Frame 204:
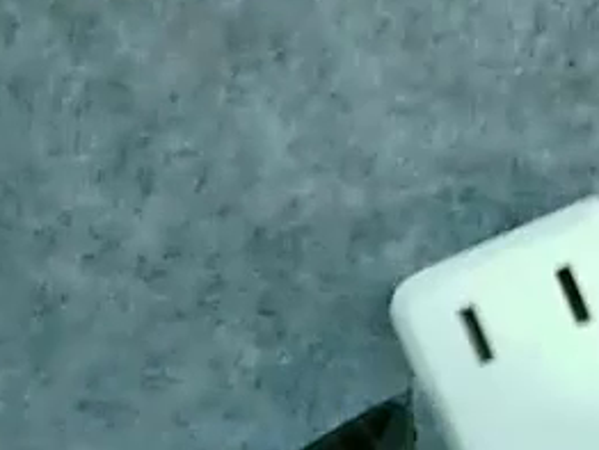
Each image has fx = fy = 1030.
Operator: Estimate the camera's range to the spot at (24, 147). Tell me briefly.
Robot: Looks like 15.7 centimetres.
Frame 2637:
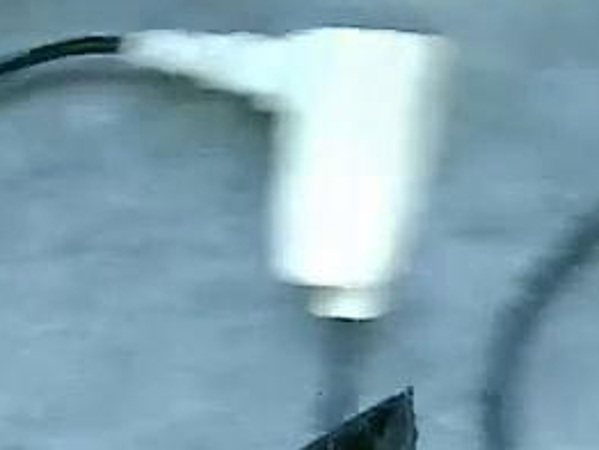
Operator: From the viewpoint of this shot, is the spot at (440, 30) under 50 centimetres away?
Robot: yep
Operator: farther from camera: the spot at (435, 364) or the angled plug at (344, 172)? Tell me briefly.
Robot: The spot at (435, 364), by depth.
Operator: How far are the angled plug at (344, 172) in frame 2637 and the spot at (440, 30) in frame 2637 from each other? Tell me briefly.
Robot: I get 4.2 centimetres.
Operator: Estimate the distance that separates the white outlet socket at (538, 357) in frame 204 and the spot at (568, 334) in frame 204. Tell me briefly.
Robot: Close to 0.4 centimetres.
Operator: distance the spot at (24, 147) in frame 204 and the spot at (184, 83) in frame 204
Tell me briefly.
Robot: I'd say 2.6 centimetres.
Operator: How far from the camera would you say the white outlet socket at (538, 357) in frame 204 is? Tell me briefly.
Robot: I'd say 11.8 centimetres.
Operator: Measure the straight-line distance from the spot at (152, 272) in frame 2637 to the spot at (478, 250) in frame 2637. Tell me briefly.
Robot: Best guess: 7.7 centimetres.
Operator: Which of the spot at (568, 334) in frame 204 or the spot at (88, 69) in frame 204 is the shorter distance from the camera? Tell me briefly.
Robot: the spot at (568, 334) in frame 204
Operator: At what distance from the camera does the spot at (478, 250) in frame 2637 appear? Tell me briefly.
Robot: The camera is 21.8 centimetres from the spot at (478, 250) in frame 2637.
